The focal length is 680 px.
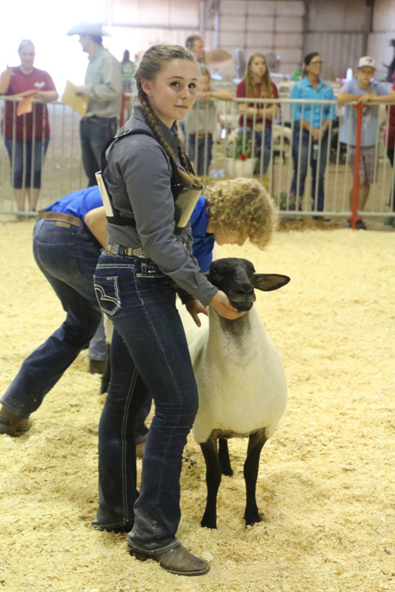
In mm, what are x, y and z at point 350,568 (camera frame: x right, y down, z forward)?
(563, 1007, 2508)

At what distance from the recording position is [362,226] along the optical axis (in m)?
8.66

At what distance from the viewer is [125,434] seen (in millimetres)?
2625

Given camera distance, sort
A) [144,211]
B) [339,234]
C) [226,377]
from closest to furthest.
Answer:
[144,211], [226,377], [339,234]

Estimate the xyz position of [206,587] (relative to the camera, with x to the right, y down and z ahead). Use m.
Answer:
(0.03, 1.01, 2.36)

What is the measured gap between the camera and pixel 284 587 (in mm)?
2377

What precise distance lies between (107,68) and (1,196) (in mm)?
2701

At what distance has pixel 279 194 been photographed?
880 centimetres

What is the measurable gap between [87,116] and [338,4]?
19.0 meters

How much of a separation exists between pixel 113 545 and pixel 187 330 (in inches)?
40.5

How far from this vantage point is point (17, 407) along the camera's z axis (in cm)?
349

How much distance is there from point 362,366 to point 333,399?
62cm

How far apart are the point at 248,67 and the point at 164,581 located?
23.9 feet

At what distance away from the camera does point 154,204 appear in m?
2.17

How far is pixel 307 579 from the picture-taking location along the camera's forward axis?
244 cm

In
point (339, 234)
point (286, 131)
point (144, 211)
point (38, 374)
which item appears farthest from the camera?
point (286, 131)

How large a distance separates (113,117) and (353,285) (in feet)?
11.7

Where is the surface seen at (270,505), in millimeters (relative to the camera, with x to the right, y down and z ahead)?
(322, 928, 3018)

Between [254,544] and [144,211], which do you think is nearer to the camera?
[144,211]

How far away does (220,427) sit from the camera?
2.72 meters

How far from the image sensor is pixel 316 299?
599 centimetres

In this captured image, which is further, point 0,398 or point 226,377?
point 0,398

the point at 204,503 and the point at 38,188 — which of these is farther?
the point at 38,188
